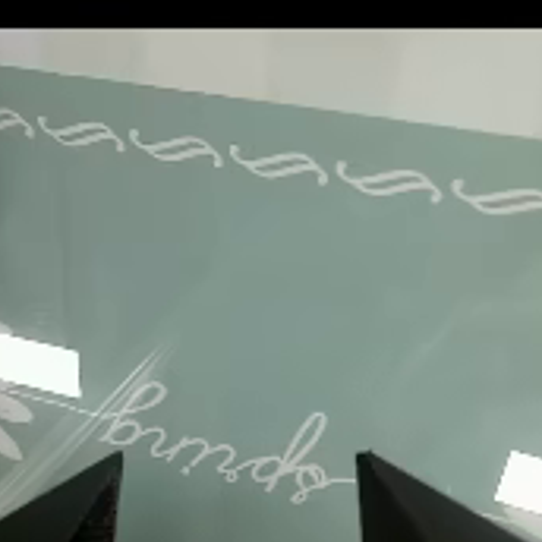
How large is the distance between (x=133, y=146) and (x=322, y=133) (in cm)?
6.9

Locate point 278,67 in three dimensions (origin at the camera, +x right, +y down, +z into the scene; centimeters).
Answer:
(0.2, -6.5, 23.7)

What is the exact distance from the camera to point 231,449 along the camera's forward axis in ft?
0.989

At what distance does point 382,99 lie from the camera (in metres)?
0.232

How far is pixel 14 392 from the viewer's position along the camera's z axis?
0.326 metres

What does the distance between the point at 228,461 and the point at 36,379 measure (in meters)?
0.095

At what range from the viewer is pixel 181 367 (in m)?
0.293

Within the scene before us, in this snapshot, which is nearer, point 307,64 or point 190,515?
point 307,64

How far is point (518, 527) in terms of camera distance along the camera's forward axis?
0.275 metres

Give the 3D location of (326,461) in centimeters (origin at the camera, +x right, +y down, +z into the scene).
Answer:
(2.3, 7.8, 29.0)

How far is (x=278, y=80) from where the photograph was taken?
0.783ft

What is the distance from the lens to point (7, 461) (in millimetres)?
344

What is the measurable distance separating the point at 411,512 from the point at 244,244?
13.4cm

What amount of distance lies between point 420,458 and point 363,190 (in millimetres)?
107

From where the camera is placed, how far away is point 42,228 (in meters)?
0.287

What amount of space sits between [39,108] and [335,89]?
11.0cm

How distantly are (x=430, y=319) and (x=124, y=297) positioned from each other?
0.119 meters

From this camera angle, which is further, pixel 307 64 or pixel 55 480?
pixel 55 480

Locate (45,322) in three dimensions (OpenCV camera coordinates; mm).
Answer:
(-97, 22, 305)

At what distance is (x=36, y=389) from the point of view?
321mm
